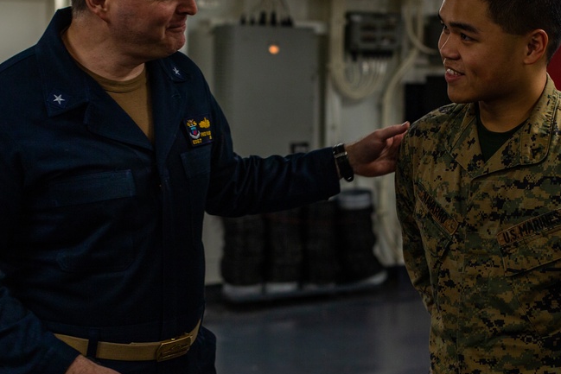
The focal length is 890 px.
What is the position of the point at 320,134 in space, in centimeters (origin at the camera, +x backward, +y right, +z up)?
(-773, 35, 46)

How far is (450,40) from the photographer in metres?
1.88

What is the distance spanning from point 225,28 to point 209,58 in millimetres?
312

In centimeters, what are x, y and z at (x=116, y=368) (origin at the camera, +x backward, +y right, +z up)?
(-190, -34, -38)

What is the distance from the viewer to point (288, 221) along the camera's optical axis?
22.8ft

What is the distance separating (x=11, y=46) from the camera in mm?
8086

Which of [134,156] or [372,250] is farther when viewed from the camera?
[372,250]

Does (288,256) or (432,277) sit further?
(288,256)

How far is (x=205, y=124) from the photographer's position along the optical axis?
2.09 metres

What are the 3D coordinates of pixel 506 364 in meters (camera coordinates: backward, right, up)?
(-1.81, 0.46, -0.37)

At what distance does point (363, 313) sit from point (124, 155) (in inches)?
197

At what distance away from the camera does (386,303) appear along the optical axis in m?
7.01

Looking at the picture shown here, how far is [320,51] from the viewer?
7.66m

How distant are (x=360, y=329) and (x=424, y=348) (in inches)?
25.7

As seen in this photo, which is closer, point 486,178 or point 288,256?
point 486,178

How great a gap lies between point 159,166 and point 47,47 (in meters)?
0.35

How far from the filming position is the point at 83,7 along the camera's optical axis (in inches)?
75.4

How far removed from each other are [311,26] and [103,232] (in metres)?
5.73

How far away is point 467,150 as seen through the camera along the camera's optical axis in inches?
75.0

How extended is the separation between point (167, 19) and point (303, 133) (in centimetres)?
537

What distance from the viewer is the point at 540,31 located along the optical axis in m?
1.85
